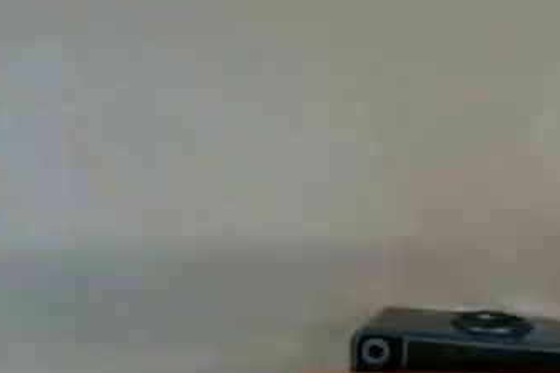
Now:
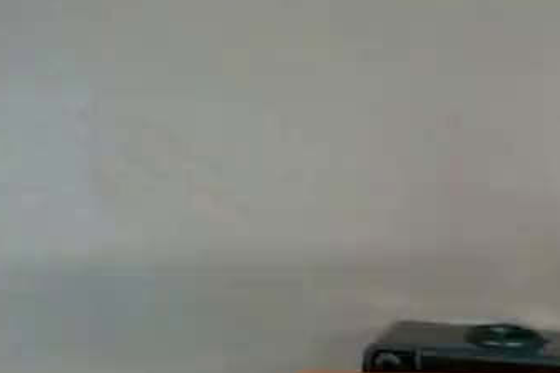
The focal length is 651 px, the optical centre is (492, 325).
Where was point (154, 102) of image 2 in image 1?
[140, 92]
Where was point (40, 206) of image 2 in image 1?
[26, 196]
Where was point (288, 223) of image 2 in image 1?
[275, 212]
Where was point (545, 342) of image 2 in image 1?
[531, 328]
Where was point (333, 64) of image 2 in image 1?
[319, 53]
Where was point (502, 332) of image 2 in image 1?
[488, 318]
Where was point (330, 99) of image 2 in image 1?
[316, 88]
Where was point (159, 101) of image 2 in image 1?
[145, 90]
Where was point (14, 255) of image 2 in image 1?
out of view
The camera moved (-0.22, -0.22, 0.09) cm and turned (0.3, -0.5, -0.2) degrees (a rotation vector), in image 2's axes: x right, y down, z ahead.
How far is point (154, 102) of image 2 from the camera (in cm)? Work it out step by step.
In image 1: (140, 92)
Lens distortion: small
With the camera's turn undone = (140, 92) rotated by (-0.3, 0.5, 0.2) degrees = (149, 96)
Parallax in y = 96 - 102 = -6 px, too small to triangulate
Depth by eye ≈ 18.1 cm
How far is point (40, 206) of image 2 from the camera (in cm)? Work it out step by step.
In image 1: (26, 196)
Lens distortion: too large to triangulate
Depth by eye ≈ 18.7 cm
